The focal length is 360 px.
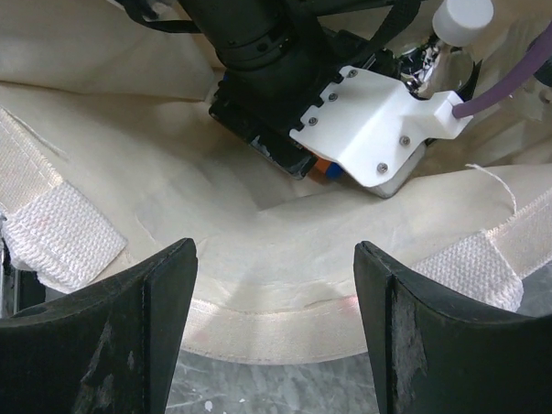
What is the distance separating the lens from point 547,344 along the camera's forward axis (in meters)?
0.041

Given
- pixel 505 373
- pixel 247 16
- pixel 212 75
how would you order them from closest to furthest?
pixel 505 373
pixel 247 16
pixel 212 75

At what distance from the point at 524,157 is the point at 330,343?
0.205m

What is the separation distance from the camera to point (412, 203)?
20.2 cm

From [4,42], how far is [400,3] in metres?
0.195

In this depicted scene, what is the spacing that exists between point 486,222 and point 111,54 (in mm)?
240

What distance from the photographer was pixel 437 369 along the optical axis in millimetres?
64

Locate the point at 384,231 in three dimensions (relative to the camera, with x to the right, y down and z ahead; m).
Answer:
(0.059, 0.013, 0.194)

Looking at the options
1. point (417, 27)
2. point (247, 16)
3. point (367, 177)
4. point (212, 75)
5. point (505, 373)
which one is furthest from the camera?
point (212, 75)

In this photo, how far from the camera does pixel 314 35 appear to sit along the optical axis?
19.5 centimetres

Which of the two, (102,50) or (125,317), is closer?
(125,317)

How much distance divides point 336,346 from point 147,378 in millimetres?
76

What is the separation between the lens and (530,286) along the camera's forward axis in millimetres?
357

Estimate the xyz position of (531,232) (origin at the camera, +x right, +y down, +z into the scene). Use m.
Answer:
(0.110, 0.011, 0.149)

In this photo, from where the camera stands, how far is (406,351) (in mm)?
81

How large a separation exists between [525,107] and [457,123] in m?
0.074

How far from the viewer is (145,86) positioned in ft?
0.894

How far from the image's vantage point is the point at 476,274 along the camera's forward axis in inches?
5.69

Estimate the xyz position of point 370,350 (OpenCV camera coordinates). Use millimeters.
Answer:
(31, 47, 118)

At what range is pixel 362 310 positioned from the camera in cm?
12.8

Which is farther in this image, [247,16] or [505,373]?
[247,16]

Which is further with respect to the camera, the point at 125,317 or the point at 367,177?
the point at 367,177

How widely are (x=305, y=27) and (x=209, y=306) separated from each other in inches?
5.81
